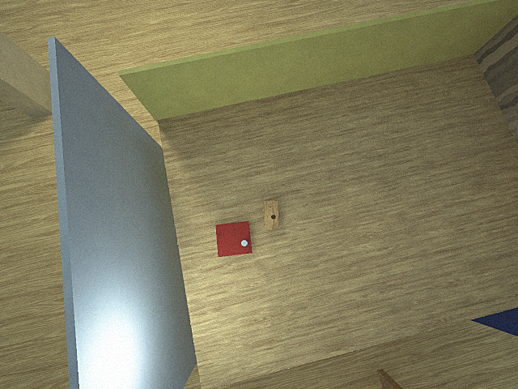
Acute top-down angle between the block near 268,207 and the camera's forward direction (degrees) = 3
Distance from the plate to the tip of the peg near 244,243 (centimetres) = 6
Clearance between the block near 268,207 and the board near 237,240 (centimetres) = 6
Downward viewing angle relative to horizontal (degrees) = 78
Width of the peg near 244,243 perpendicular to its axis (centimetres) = 2
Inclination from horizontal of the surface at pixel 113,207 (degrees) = 90
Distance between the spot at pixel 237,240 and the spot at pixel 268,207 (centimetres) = 19
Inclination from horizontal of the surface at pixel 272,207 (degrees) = 1
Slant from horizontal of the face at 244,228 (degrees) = 5
